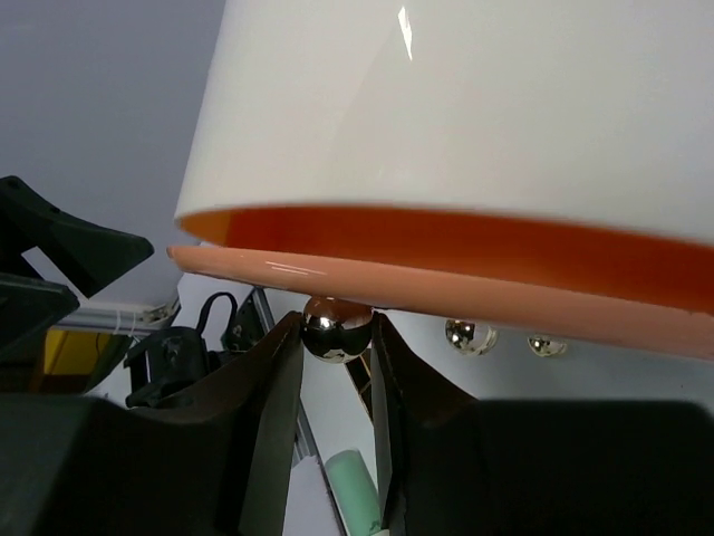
1. So how far is the surface at x=581, y=304 from the mint-green tube at x=355, y=491? In centimeters, please. Format: JSON
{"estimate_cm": 35.7}
2. So how far is the cream cylinder at x=469, y=111 from the chrome knob at x=336, y=324? In centimeters, please. Format: JSON
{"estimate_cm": 7.4}
3. So how far is the surface at x=455, y=357 from the surface at x=341, y=145? In centimeters, please. Format: JSON
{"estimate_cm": 29.1}
4. So how far is the surface at x=695, y=383 from the surface at x=201, y=133? In centimeters, please. Format: JSON
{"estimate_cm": 26.9}
5. So how far is the surface at x=395, y=350 from the surface at x=133, y=209? In centimeters, please. Format: JSON
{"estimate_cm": 65.8}
6. Find the distance between the mint-green tube at x=355, y=491 and the camera. In centimeters, please. Format: JSON
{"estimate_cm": 36.9}
